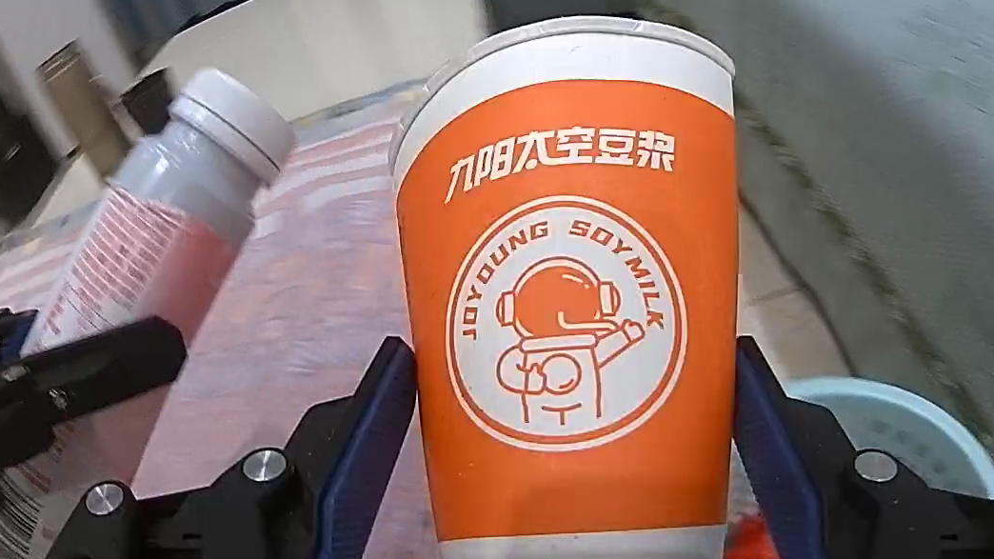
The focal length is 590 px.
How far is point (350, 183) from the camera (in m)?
0.431
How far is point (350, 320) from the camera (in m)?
0.333
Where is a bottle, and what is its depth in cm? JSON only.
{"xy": [170, 227], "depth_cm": 12.5}
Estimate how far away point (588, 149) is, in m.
0.108
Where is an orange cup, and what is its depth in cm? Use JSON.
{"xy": [566, 209], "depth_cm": 10.3}
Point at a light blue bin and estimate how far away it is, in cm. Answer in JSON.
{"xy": [879, 415], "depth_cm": 38.3}
